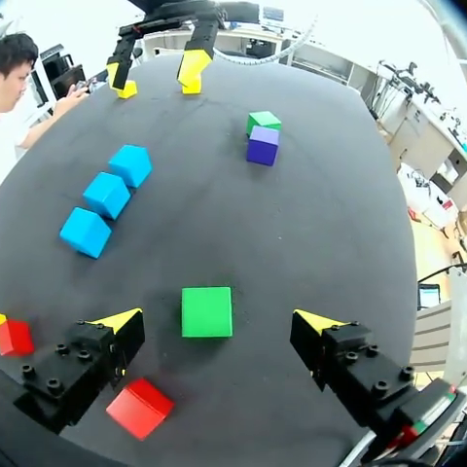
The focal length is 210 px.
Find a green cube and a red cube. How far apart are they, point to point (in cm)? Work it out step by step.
Green cube: at (207, 311), depth ≈ 11.7 cm
Red cube: at (140, 407), depth ≈ 8.7 cm
Gap across the image ≈ 7.2 cm
Depth gap = 11.7 - 8.7 = 3.0 cm
Distance = sqrt(gap across the image^2 + depth gap^2) = sqrt(7.2^2 + 3.0^2) = 7.8 cm
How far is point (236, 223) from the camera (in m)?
0.178
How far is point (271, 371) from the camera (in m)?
0.123
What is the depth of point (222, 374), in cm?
12.3
